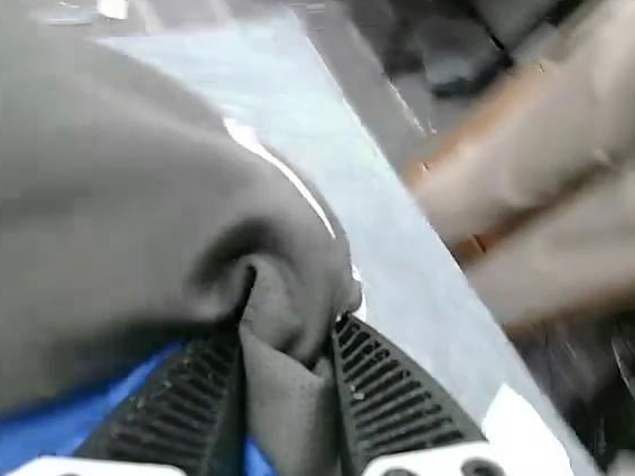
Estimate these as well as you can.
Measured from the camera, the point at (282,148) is 0.44 m away.
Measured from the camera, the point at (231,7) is 1.50 m away.
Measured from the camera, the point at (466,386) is 0.41 m away.
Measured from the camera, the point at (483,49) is 1.84 m away.
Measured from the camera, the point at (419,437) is 0.08 m away.
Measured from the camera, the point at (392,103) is 1.57 m away.
